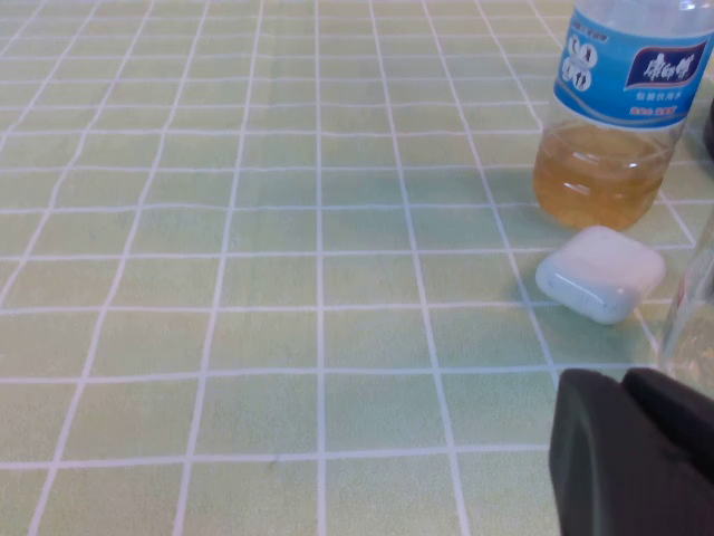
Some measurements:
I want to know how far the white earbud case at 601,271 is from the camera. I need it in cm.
Approximately 30.1 cm

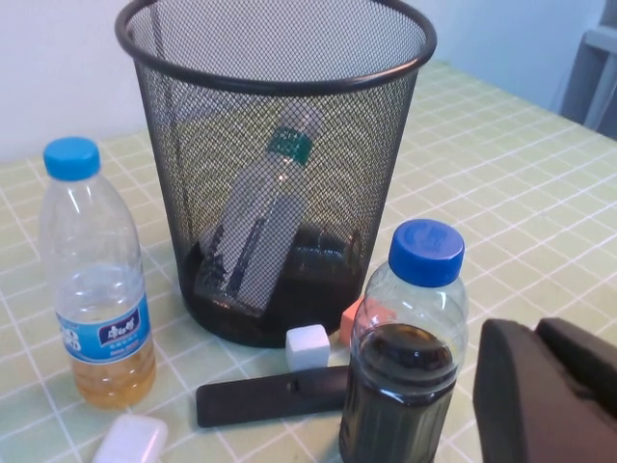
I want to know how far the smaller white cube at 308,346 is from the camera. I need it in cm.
Approximately 48.6 cm

